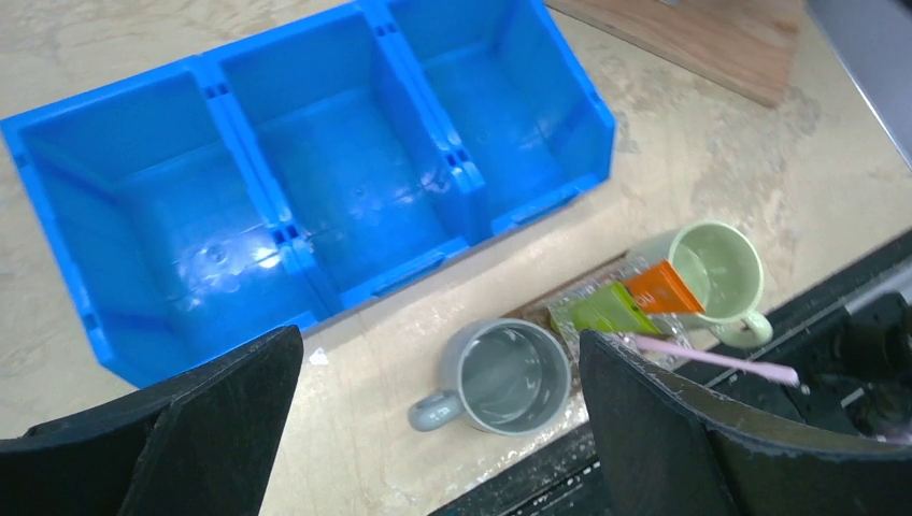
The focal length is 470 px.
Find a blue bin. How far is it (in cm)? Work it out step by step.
Position in the image: (270, 177)
Opposite edges: (57, 259), (582, 71)
Span in the image = sqrt((582 - 57)^2 + (259 - 71)^2) = 558 px
Actual span ≈ 45.1 cm
Distance from the camera = focal length * actual span / span in the image = 470 * 45.1 / 558 = 38.0 cm
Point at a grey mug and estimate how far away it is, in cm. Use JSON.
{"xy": [504, 366], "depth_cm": 44.0}
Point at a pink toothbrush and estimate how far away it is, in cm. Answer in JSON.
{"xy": [777, 373], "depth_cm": 33.1}
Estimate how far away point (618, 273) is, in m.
0.397
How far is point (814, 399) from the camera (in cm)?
50.7
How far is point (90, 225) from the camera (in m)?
0.382
